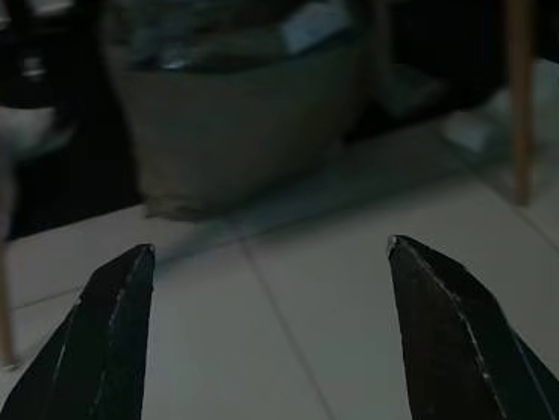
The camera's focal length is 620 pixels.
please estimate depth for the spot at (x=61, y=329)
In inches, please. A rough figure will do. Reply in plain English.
The spot at (x=61, y=329) is at a depth of 3 inches.
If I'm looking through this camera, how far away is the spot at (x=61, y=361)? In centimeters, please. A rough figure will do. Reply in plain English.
The range from the camera to the spot at (x=61, y=361) is 8 centimeters.
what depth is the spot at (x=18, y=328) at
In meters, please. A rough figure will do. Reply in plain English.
The z-distance from the camera to the spot at (x=18, y=328) is 1.01 meters.
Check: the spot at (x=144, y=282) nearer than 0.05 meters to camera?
nope
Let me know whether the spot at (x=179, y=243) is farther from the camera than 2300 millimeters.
nope
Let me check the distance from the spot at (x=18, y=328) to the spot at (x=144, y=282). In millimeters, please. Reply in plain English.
The distance separating the spot at (x=18, y=328) and the spot at (x=144, y=282) is roughly 1021 millimeters.
